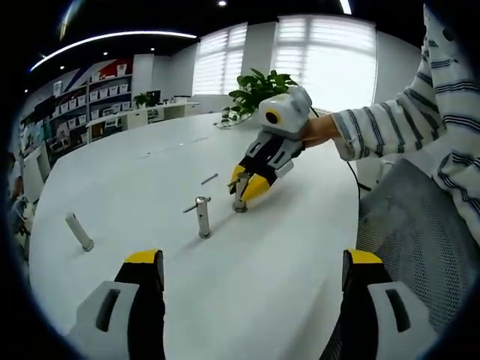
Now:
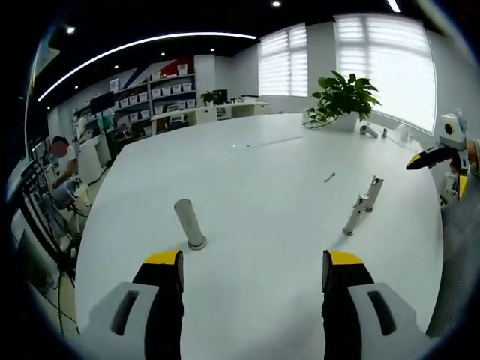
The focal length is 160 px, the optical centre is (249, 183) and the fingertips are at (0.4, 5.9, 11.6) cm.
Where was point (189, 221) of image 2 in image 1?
[76, 229]
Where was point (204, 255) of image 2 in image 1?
[91, 256]
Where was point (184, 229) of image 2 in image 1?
[76, 236]
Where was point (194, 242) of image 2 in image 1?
[84, 245]
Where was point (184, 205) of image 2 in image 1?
[70, 218]
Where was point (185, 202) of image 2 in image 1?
[70, 215]
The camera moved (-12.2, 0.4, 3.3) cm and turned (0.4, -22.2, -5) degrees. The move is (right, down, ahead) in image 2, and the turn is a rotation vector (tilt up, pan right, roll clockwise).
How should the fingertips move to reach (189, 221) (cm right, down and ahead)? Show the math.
In image 1: (76, 229)
Lens distortion: too large to triangulate
Depth ≈ 15.8 cm
Right of the camera ≈ -6.5 cm
Down from the camera ≈ 4.0 cm
Offset = (right, down, depth) - fingertips = (-6.5, 4.0, 15.8) - (0.4, 5.9, 11.6) = (-6.9, -1.9, 4.2) cm
Between the fingers? no
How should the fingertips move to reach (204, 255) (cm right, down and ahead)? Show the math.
In image 1: (91, 256)
Lens distortion: too large to triangulate
Depth ≈ 17.0 cm
Right of the camera ≈ -5.4 cm
Down from the camera ≈ 8.5 cm
Offset = (right, down, depth) - fingertips = (-5.4, 8.5, 17.0) - (0.4, 5.9, 11.6) = (-5.8, 2.6, 5.4) cm
Between the fingers? no
